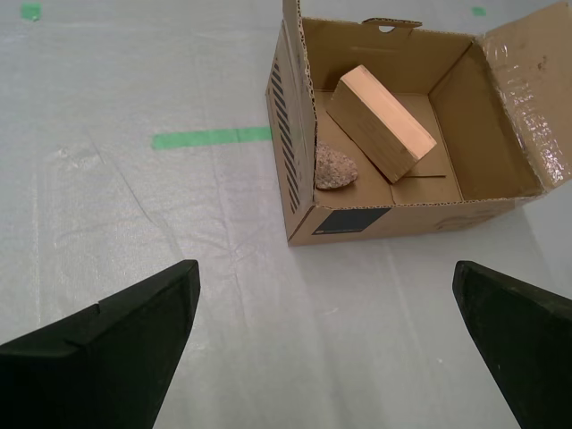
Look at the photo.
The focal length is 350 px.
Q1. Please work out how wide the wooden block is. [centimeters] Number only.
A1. 6.6

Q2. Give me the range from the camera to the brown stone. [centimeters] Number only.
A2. 38.1

